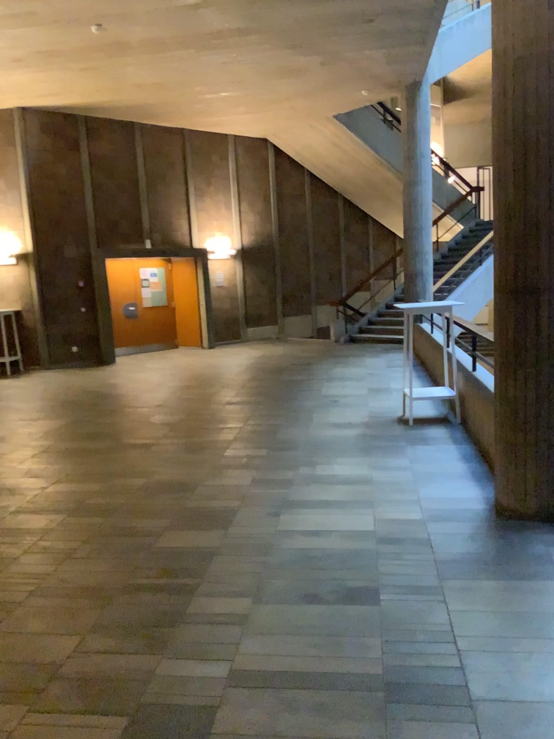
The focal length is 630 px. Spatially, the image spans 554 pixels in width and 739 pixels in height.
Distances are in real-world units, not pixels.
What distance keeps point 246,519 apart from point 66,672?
5.40 feet

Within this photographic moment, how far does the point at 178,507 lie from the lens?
428 cm

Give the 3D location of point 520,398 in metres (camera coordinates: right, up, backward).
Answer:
(1.42, -0.17, -3.68)

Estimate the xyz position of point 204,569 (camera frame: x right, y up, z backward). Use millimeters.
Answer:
(-383, -1061, -3360)

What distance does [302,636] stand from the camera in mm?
2689

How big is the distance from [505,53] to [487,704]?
3257mm

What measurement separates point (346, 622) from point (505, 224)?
7.77 feet

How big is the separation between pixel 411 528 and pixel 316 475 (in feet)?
3.88

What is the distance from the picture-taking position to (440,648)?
8.42 ft

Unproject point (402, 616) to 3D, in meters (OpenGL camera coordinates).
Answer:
(0.55, -1.09, -2.81)

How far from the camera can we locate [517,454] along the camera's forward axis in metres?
3.74

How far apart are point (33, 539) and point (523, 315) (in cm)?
321

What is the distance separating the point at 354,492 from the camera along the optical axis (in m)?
4.40

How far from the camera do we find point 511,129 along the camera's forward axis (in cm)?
352

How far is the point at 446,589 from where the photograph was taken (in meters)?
3.02

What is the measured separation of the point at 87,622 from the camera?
2.89m

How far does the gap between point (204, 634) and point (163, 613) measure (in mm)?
282

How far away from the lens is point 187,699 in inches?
92.3
